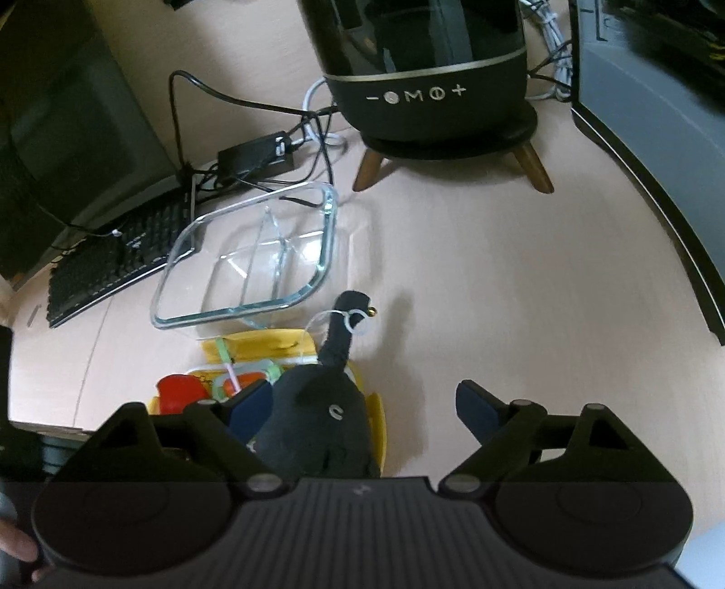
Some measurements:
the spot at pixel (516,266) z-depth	0.288 metres.
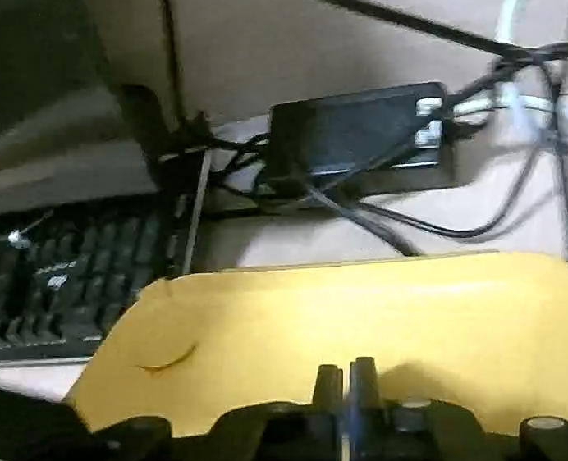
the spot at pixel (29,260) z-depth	0.410 metres.
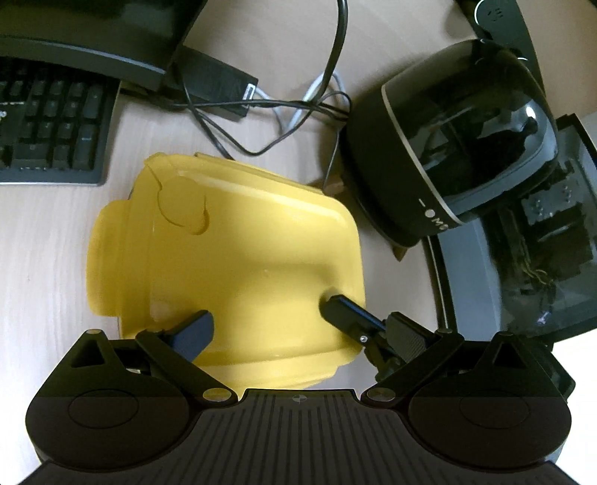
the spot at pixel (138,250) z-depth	0.135 metres.
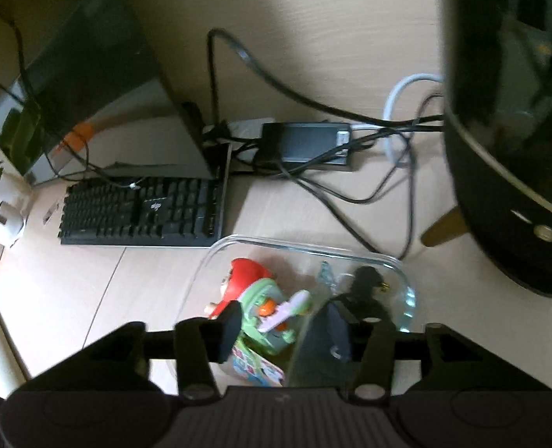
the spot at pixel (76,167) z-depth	0.405 metres.
